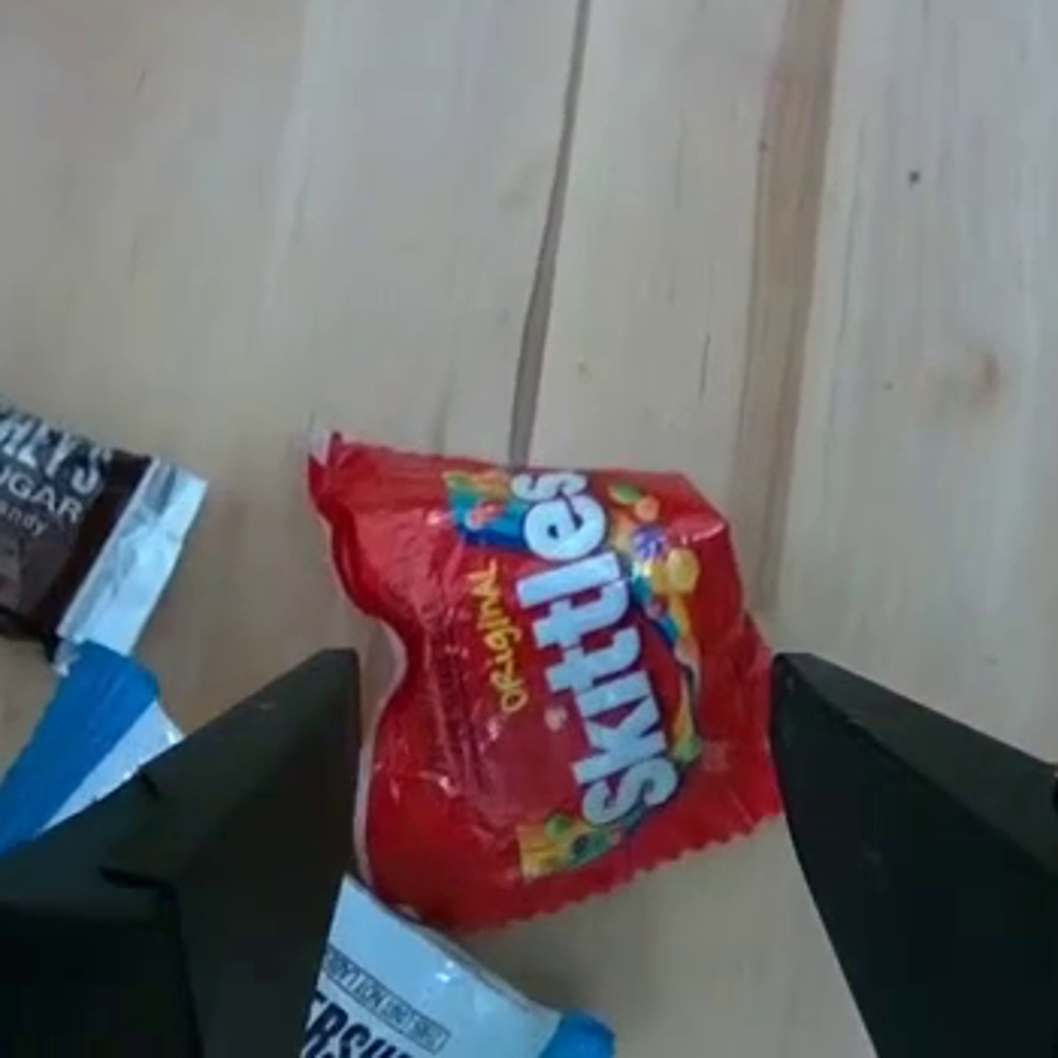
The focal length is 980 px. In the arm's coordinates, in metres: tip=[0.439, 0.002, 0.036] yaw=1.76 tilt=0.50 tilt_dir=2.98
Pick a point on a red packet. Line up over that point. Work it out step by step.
Red packet: at (569, 760)
Going straight down, the gripper lands at: (537, 687)
Offset right in the picture ~ 0.005 m
Offset up in the picture ~ -0.010 m
Picture right, in the arm's axes = (cos(yaw), sin(yaw)) = (cos(1.76), sin(1.76)) = (-0.188, 0.982)
Picture up, in the arm's axes = (-sin(yaw), cos(yaw)) = (-0.982, -0.188)
Move = offset right * picture right + offset up * picture up = 0.005 * (-0.188, 0.982) + (-0.010) * (-0.982, -0.188) = (0.009, 0.007) m
Target = tip + move = (0.439, 0.002) + (0.009, 0.007) = (0.448, 0.009) m
Distance to move = sqrt(0.009**2 + 0.007**2) = 0.011 m
Lined up to begin with (within 0.02 m)? 0.011 < 0.02, so yes
